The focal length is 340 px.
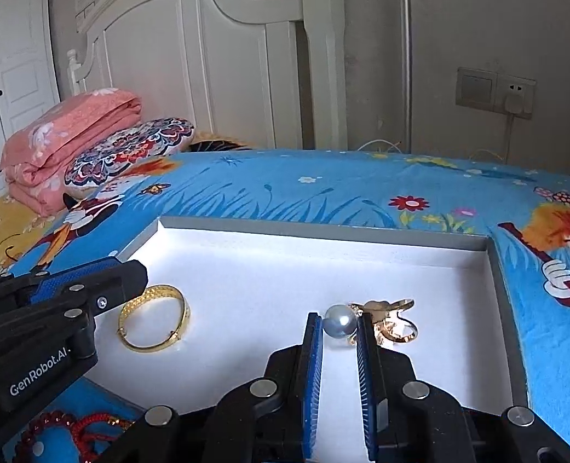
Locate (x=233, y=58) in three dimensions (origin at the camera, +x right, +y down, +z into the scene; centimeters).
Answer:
(-15.9, -48.3, 85.6)

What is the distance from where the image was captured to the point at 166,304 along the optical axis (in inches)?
9.83

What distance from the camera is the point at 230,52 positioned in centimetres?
85.1

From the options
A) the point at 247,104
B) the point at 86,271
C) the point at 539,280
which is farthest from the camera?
the point at 247,104

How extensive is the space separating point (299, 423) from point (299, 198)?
1.042ft

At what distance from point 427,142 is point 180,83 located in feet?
2.63

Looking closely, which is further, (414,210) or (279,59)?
(279,59)

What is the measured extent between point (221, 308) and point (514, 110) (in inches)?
27.51

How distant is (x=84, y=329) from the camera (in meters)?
0.09

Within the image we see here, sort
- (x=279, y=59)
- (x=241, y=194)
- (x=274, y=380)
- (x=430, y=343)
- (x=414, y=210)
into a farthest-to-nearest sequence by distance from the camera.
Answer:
(x=279, y=59)
(x=241, y=194)
(x=414, y=210)
(x=430, y=343)
(x=274, y=380)

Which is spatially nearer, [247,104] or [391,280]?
[391,280]

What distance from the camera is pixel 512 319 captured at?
0.501 ft

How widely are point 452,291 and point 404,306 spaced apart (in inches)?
1.57

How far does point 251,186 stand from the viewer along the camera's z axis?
41.1 cm

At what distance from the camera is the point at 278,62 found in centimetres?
78.8

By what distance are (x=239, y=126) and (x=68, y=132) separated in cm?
61.1

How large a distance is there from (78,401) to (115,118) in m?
1.17

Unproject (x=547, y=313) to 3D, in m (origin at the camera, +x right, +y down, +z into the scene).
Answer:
(0.186, 0.059, 0.183)

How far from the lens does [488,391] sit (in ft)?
0.48

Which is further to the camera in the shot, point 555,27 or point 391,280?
point 555,27

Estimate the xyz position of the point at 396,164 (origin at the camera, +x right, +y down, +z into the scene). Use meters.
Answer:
(0.139, -0.087, 0.408)

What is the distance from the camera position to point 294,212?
0.35 metres

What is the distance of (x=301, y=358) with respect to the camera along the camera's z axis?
0.287 ft
